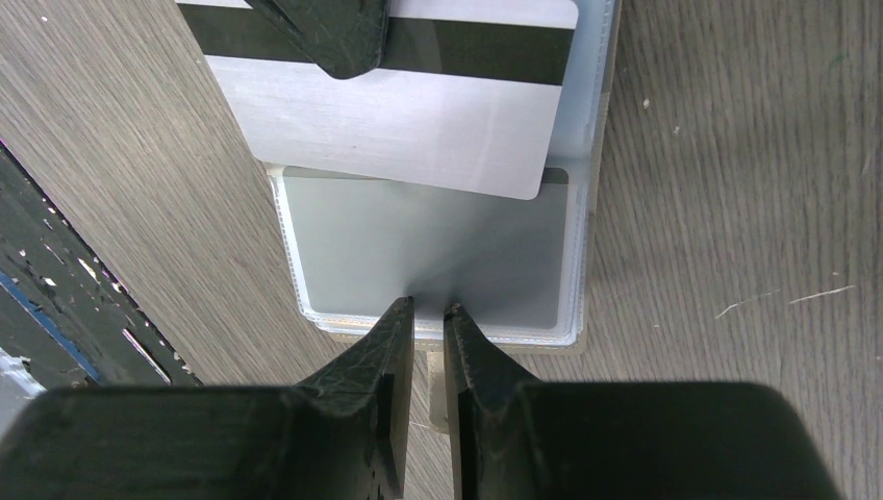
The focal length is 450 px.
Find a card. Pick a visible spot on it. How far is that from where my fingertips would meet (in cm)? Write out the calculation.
Where the fingertips would meet: pixel (427, 310), depth ≈ 14.9 cm
Card: pixel (396, 116), depth ≈ 11.0 cm
Ahead = object depth - fingertip depth = 11.0 - 14.9 = -3.9 cm
Right of the fingertips ≈ -0.7 cm
Down from the fingertips ≈ -5.2 cm
Straight-line distance = √(ahead² + right² + down²) = √((-3.9)² + (-0.7)² + (-5.2)²) = 6.5 cm
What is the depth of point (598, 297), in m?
0.158
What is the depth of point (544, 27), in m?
0.087
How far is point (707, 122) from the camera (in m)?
0.122
